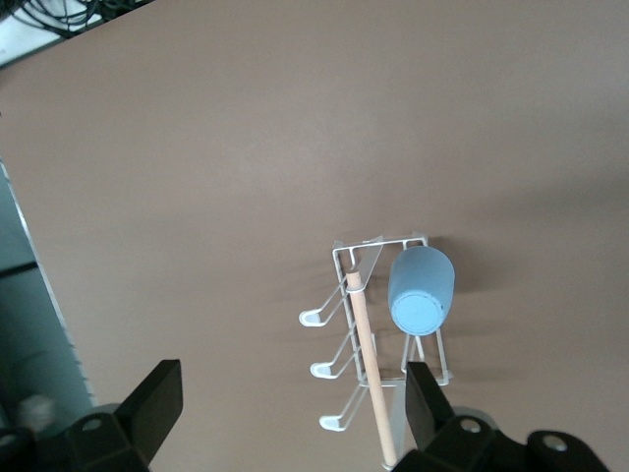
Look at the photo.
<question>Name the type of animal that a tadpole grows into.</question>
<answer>A frog or toad</answer>
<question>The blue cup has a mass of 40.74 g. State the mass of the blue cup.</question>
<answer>The blue cup has a mass of 40.74 g.</answer>
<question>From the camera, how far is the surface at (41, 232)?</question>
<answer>about 73.6 cm</answer>
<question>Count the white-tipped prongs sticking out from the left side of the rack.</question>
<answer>There are three white-tipped prongs.</answer>
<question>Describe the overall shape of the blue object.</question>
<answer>A rounded cylinder</answer>
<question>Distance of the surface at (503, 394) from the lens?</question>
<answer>about 55.0 cm</answer>
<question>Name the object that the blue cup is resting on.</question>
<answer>The white wire rack</answer>
